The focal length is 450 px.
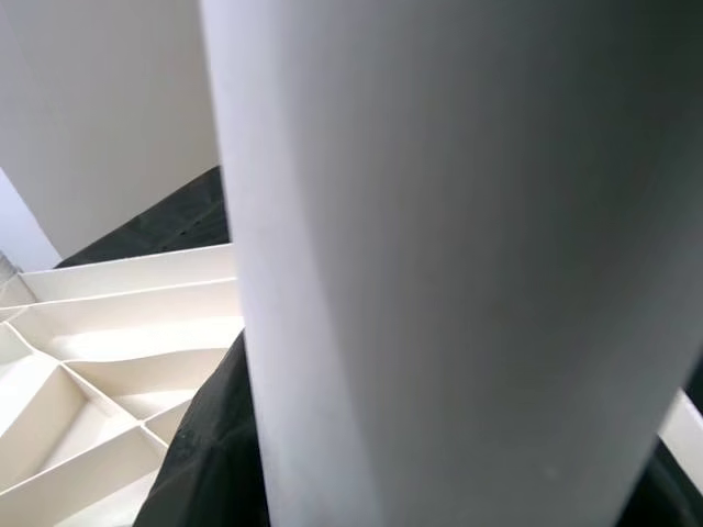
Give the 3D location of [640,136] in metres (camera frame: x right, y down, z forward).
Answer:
(0.029, -0.012, 0.044)

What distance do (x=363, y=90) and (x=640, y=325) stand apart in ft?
0.138

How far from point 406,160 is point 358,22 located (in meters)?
0.014

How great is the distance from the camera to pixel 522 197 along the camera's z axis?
0.046 meters

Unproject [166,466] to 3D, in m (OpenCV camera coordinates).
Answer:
(-0.025, 0.029, 0.061)

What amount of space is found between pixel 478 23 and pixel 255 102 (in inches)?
0.97

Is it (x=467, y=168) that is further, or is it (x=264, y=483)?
(x=264, y=483)

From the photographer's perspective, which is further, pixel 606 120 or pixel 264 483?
pixel 264 483

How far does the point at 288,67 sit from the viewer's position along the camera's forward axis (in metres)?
0.046

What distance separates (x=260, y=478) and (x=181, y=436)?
0.013 meters

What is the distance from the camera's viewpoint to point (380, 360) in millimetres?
54

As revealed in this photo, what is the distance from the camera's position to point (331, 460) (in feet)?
0.200

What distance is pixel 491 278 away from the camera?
0.159 feet

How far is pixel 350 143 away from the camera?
0.152 ft

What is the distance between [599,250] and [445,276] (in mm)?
16

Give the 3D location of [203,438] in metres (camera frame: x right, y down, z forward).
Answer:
(-0.021, 0.025, 0.062)

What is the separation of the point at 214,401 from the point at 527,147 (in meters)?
0.055

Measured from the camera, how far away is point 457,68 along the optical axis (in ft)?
0.140

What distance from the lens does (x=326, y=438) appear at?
0.197ft

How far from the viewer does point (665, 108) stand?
0.043m
